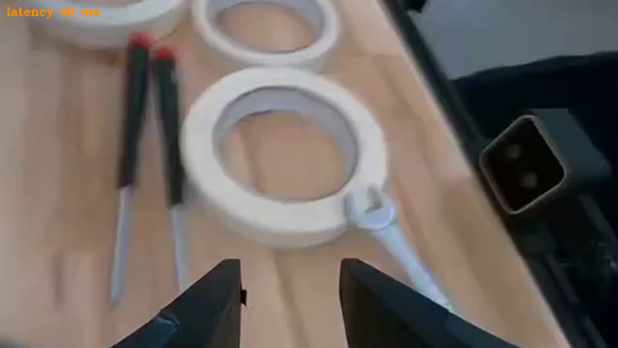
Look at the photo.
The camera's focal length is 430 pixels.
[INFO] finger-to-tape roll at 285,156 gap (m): 0.148
